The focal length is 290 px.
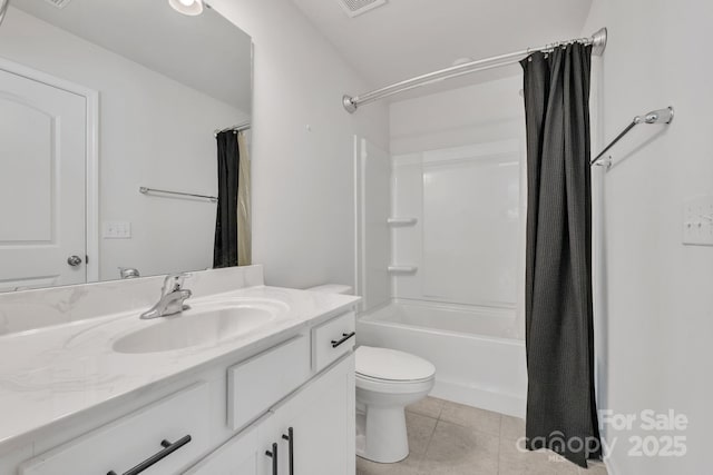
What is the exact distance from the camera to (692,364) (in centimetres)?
71

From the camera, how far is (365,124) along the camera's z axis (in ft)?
8.24

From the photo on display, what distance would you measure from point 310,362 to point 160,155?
92 cm

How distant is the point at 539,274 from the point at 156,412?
159 centimetres

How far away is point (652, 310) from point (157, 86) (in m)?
1.86

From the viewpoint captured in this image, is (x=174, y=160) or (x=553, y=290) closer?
(x=174, y=160)

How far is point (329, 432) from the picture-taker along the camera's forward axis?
97 centimetres

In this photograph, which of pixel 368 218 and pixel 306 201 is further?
pixel 368 218

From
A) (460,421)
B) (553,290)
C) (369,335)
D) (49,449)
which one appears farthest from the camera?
(369,335)

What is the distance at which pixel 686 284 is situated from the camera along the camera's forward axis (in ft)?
2.44

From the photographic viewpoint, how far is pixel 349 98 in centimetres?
219

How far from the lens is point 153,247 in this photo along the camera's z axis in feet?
3.43

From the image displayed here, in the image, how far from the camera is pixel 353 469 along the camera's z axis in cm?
111

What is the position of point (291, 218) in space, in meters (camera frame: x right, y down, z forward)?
(-0.37, -0.11, 1.67)

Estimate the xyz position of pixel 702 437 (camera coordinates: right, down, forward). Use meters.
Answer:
(0.80, 0.47, 0.68)

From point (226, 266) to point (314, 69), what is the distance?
138 centimetres

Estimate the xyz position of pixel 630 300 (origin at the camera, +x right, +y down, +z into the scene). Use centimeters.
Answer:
(103, 24, 110)

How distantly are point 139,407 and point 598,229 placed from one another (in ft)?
6.27

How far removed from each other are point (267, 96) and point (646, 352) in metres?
1.90

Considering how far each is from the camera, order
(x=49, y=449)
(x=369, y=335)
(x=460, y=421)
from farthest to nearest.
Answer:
(x=369, y=335), (x=460, y=421), (x=49, y=449)

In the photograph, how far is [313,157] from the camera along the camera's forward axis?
6.12 ft

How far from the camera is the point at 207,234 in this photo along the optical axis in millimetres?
1247

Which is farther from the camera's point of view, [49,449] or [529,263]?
[529,263]
